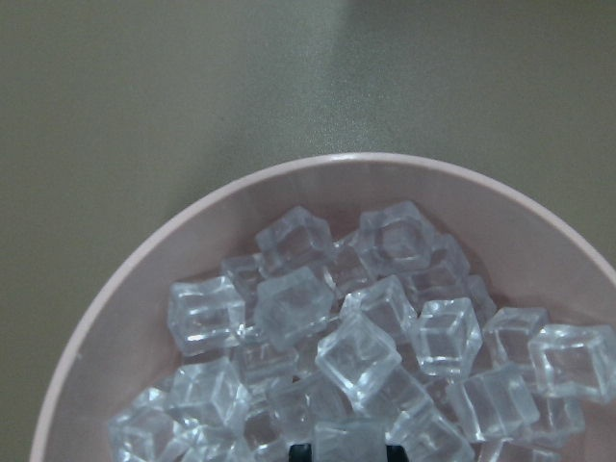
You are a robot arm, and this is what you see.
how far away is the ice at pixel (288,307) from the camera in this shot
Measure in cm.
About 17.3 cm.

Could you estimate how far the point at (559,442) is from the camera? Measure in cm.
About 17.7 cm.

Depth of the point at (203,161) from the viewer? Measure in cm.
About 24.7 cm.

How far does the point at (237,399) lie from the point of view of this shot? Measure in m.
About 0.168 m.

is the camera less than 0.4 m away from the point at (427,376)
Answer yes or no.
Yes.

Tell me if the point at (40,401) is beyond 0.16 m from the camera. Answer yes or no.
Yes.

